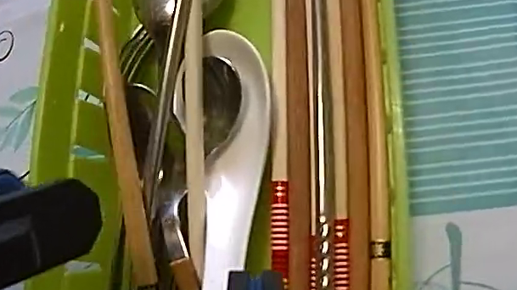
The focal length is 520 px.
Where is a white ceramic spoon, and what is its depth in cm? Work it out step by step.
Pixel: (237, 169)
Opposite edges: (205, 178), (261, 179)
Size in pixels = √((261 − 205)² + (179 − 178)²) = 56 px
Physical size ≈ 1.9 cm
Depth = focal length × physical size ÷ size in pixels = 520 × 1.9 ÷ 56 = 17.6 cm
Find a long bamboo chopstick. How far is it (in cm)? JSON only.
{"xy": [114, 92], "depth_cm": 17.3}
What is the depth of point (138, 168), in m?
0.173
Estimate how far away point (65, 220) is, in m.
0.112
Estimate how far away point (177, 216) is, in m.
0.171
